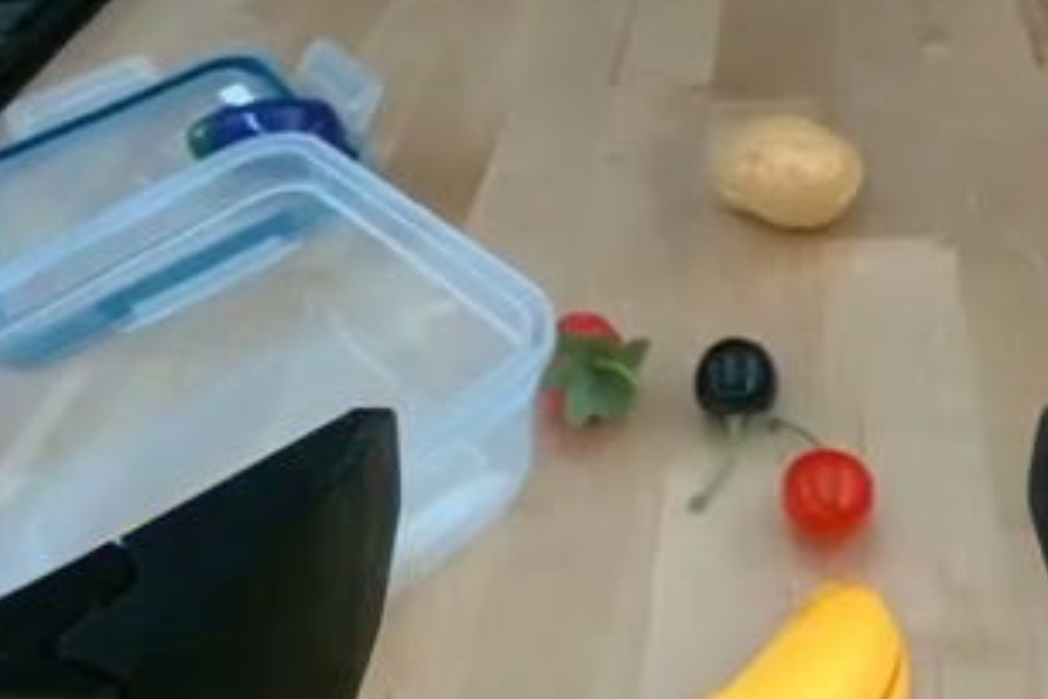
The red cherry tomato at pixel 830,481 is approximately 0.024m in width.
